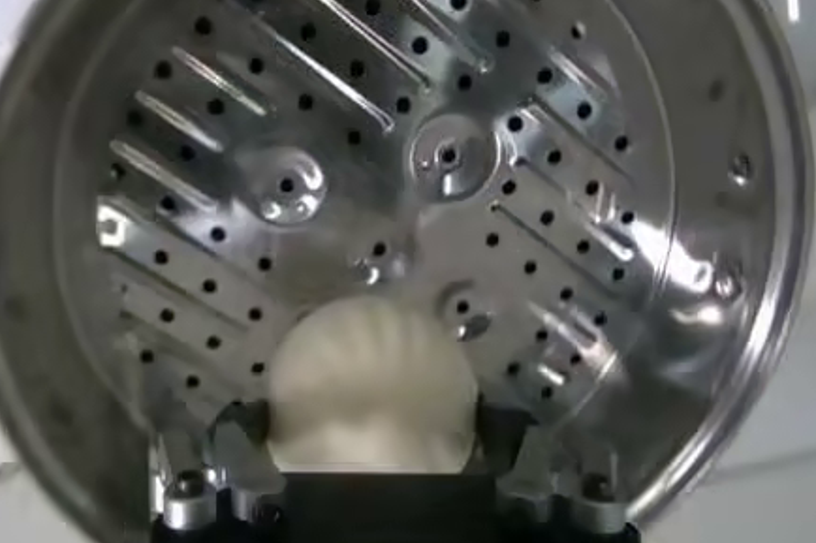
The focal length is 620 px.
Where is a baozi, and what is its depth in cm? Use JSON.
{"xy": [369, 382], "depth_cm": 22.0}
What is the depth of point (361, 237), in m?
0.279
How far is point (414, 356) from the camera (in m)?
0.227
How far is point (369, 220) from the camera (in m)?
0.276
